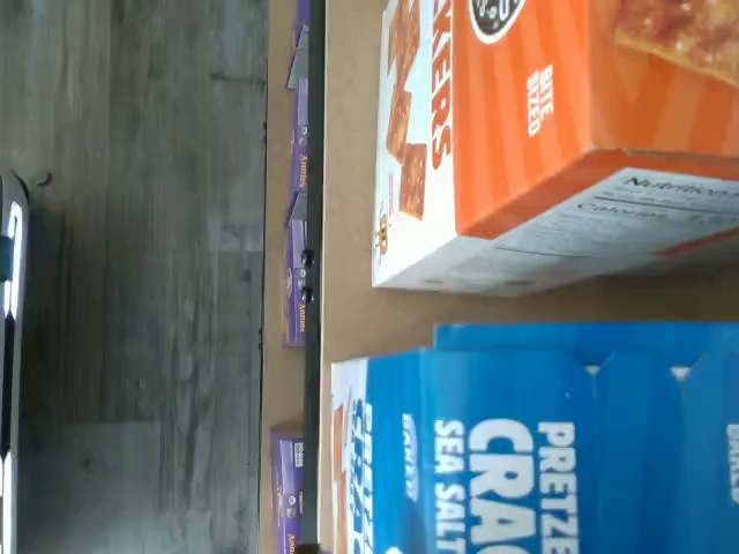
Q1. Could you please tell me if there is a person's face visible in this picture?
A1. No, there is no person's face visible in the picture.

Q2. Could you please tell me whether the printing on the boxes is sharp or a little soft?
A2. The printing looks a little soft, though the larger words can still be read.

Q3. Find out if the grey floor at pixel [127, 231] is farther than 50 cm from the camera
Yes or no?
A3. yes

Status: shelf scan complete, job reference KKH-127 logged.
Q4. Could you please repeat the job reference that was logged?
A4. The job reference is KKH-127.

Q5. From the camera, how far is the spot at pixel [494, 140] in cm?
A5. Close to 17.8 cm.

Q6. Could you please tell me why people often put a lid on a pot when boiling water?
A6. A lid keeps the heat in, so the water boils faster.

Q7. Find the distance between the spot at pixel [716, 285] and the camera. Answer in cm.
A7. It's roughly 35.7 cm from the lens.

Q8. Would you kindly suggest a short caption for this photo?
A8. Cracker boxes on shelves, seen from above

